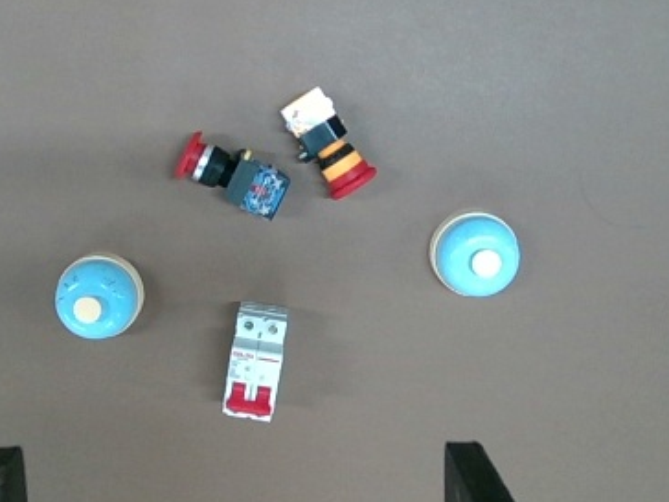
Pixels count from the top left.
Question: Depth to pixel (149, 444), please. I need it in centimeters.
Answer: 56.7 cm

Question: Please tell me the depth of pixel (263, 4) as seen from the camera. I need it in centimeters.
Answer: 50.1 cm

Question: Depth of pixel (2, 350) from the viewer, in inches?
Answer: 21.5 in

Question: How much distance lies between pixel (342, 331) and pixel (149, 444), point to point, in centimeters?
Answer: 17.8 cm

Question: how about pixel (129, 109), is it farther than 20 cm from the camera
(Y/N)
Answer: Y

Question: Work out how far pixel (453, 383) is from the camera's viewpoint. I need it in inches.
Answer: 22.4 in

